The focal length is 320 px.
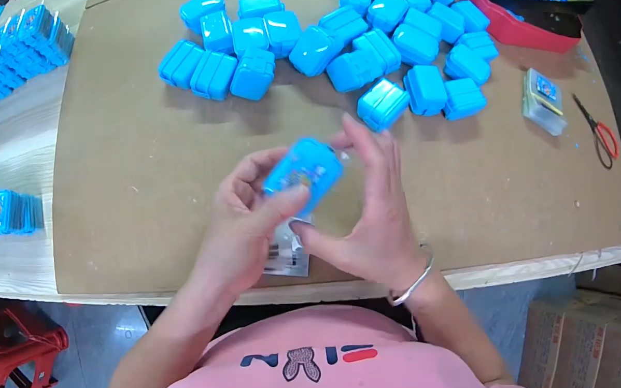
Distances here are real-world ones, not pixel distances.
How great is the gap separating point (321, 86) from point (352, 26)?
94 mm

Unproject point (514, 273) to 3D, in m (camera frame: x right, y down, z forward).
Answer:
(0.295, 0.102, 0.379)

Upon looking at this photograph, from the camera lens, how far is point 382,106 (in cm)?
35.6

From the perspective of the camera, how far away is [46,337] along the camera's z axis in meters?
0.842

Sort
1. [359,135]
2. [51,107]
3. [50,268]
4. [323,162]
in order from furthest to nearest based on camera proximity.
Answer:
1. [51,107]
2. [50,268]
3. [323,162]
4. [359,135]

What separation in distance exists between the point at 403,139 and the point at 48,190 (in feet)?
1.723

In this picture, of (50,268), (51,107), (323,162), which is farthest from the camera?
(51,107)

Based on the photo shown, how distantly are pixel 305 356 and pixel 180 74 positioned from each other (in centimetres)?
35.2

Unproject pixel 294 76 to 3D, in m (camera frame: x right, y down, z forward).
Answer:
(-0.019, -0.159, 0.408)

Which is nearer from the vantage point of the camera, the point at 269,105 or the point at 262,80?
the point at 262,80

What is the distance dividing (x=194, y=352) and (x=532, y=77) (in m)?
0.603

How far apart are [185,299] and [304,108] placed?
26.6cm

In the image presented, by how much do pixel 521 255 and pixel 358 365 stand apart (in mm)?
310

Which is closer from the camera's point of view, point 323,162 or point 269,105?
point 323,162

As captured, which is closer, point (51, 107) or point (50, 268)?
point (50, 268)

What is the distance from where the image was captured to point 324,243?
25.6 cm

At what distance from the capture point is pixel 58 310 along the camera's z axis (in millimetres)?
1042

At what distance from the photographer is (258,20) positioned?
14.45 inches

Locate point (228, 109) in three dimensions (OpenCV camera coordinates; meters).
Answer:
(-0.102, -0.110, 0.389)

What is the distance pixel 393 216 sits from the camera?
0.239 metres

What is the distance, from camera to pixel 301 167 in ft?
0.809

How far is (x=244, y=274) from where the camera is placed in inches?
9.97

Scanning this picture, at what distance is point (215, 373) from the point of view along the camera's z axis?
0.741 feet
